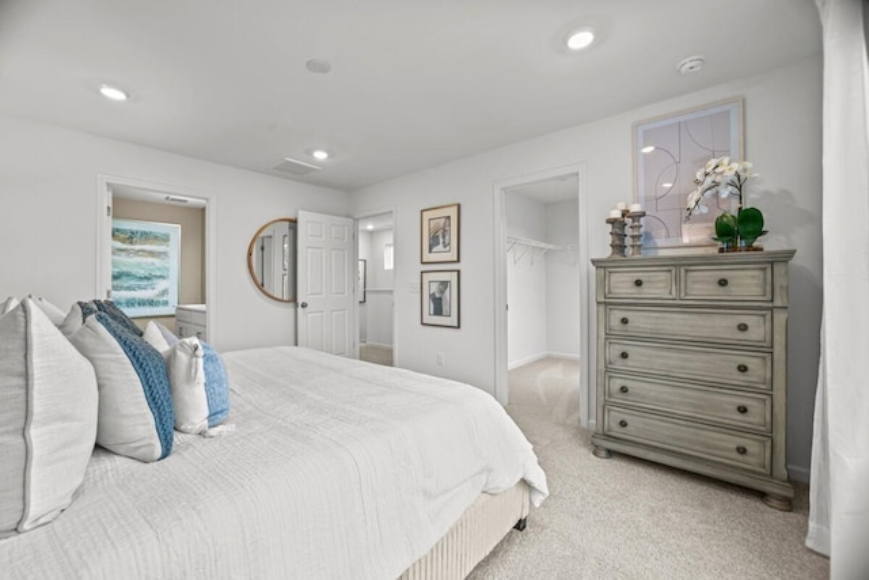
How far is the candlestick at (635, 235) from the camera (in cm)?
256.1
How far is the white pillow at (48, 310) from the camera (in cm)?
173.9
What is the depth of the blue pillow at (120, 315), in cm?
170.4
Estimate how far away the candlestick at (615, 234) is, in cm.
266.0
